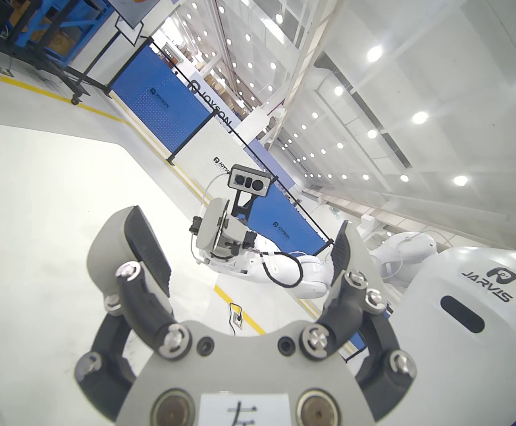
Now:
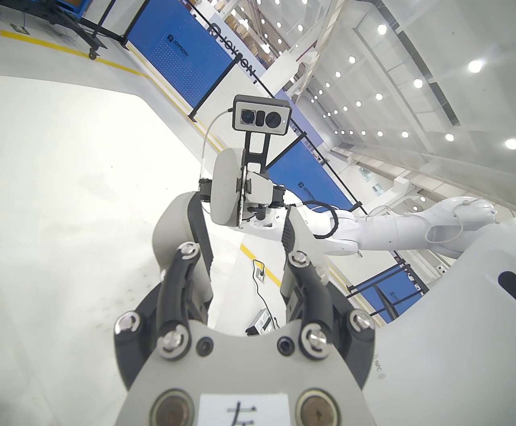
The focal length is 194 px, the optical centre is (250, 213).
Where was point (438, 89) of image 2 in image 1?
[390, 138]
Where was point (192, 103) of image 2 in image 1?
[171, 149]
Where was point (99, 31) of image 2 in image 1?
[84, 80]
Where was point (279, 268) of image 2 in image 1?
[258, 310]
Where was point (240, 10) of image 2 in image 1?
[218, 70]
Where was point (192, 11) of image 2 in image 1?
[173, 69]
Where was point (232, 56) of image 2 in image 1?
[210, 110]
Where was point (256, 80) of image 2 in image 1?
[231, 131]
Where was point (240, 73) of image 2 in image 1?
[216, 124]
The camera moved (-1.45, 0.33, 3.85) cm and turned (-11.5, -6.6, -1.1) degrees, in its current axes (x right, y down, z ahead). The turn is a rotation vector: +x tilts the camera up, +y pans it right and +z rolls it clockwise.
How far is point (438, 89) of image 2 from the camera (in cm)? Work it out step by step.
In image 1: (390, 138)
Lens distortion: too large to triangulate
Depth: about 356.8 cm
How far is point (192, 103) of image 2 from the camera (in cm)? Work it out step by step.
In image 1: (171, 149)
Lens distortion: small
Without the rotation = (171, 149) rotated by (11.5, 6.6, 1.1) degrees = (192, 104)
Shift in y = 104 - 103 = 1 px, too small to triangulate
Depth: about 284.5 cm
